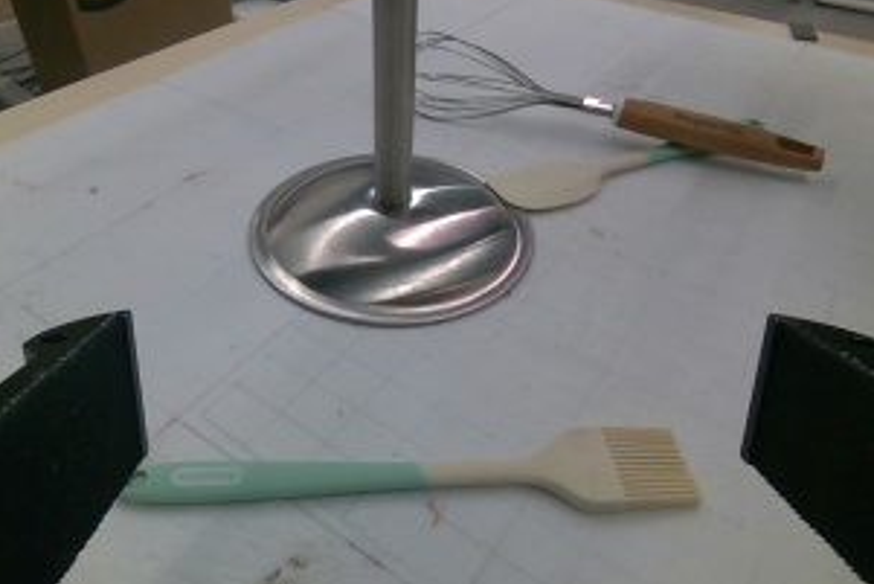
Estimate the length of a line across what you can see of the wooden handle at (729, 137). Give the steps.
True size ≈ 11.9 cm
Edges: (620, 111), (823, 160)
Apparent size = √((823 − 620)² + (160 − 111)²) = 209 px
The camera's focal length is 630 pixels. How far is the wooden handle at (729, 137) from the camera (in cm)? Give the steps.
Distance = focal length × true size / apparent size = 630 × 11.9 / 209 = 35.9 cm
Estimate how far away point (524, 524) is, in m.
0.211
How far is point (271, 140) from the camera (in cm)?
40.4
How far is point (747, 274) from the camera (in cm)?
31.1
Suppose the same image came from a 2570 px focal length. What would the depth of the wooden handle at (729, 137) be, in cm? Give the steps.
Distance = focal length × true size / apparent size = 2570 × 11.9 / 209 = 146.3 cm
